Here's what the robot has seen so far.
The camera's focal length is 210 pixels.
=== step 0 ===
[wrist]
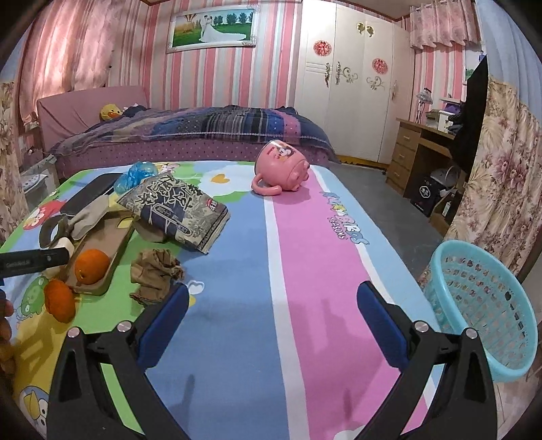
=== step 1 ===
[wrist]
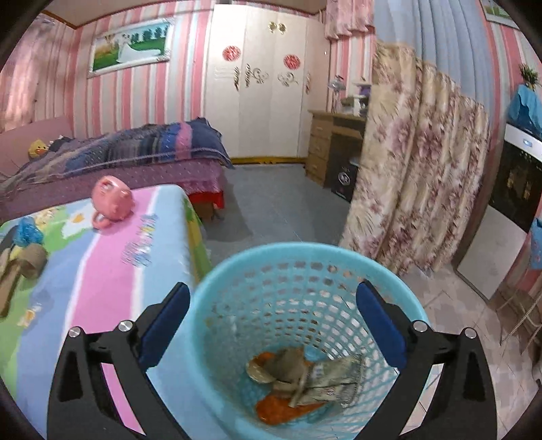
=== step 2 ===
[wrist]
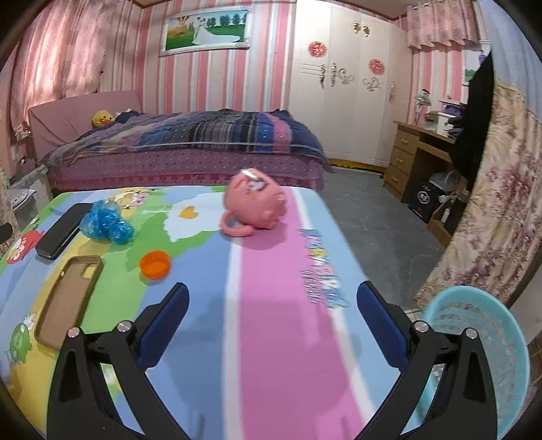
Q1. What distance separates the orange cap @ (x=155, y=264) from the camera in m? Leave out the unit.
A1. 0.23

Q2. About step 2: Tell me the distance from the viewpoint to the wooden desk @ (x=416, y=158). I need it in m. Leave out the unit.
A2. 1.47

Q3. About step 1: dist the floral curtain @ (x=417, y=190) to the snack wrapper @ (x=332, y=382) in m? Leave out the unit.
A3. 0.65

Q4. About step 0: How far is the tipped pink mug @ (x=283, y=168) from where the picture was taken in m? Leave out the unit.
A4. 0.32

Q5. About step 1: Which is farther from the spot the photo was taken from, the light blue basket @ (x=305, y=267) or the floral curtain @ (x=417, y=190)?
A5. floral curtain

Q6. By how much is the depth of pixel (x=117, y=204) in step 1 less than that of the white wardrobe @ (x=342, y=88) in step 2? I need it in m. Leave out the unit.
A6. 1.64

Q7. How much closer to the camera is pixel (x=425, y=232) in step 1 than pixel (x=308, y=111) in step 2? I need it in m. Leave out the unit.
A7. 1.36

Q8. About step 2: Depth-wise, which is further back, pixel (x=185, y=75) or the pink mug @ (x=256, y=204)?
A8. pixel (x=185, y=75)

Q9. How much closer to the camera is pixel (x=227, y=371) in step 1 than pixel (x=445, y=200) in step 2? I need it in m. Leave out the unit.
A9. 1.00

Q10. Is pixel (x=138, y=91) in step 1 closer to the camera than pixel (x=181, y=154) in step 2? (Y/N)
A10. N

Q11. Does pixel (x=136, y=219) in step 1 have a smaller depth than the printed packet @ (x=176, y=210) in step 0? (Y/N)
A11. N

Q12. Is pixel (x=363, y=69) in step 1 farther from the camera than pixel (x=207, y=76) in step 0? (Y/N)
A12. N

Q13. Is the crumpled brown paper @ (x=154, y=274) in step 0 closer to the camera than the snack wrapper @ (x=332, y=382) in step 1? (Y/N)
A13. Y

